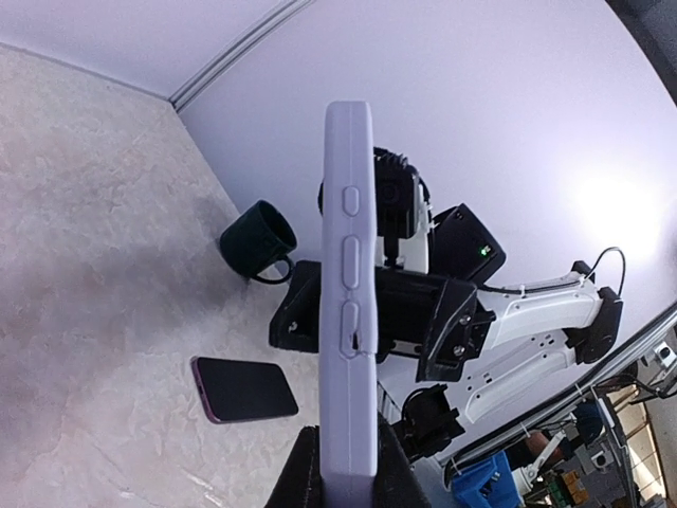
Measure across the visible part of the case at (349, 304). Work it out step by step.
True span ≈ 1.1 cm
Edge pixels: (319, 304), (376, 304)
Span in the image = 376 - 319 = 57 px
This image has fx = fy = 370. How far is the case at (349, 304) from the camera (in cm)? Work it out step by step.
Distance = focal length * true span / span in the image = 370 * 1.1 / 57 = 7.1 cm
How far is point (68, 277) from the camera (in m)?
0.261
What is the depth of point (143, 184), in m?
0.445
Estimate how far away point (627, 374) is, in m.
0.634
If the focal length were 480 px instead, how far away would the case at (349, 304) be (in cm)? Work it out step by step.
Distance = focal length * true span / span in the image = 480 * 1.1 / 57 = 9.3 cm
